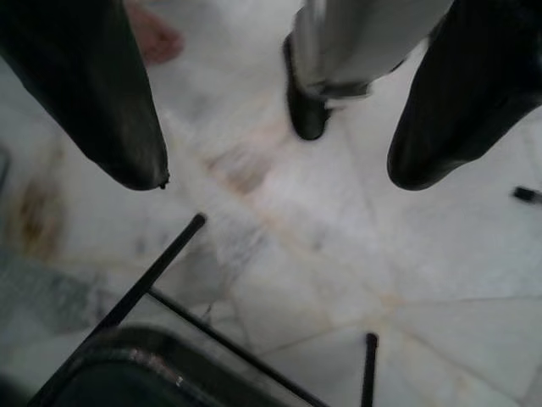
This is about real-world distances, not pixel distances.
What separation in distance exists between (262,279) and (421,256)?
0.959 feet

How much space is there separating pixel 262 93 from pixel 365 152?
21.5 centimetres

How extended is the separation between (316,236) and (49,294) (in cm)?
53.9

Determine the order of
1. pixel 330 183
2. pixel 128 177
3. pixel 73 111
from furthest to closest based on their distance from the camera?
pixel 330 183
pixel 128 177
pixel 73 111

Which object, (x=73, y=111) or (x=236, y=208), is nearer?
(x=73, y=111)

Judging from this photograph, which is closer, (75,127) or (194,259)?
(75,127)

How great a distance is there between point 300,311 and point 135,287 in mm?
304

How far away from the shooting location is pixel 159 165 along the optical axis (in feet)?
0.306

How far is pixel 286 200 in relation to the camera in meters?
0.613

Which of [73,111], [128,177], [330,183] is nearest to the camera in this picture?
[73,111]

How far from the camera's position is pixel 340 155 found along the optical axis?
23.96 inches

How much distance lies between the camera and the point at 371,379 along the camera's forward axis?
519mm

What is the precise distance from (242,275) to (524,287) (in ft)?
1.694

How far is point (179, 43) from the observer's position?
0.606 meters

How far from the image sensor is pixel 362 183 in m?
0.609

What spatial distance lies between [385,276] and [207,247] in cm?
33.1

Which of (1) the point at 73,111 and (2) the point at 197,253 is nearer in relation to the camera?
(1) the point at 73,111

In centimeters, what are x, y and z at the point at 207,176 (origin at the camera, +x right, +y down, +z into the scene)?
(-11.6, -5.3, 61.3)

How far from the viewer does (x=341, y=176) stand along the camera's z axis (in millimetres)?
610

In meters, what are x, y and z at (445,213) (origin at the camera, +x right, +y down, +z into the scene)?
(0.318, 0.014, 0.606)

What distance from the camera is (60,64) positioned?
0.063 meters

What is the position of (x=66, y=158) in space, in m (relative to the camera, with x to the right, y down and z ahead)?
(-0.393, -0.091, 0.641)

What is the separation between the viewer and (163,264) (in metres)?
0.478
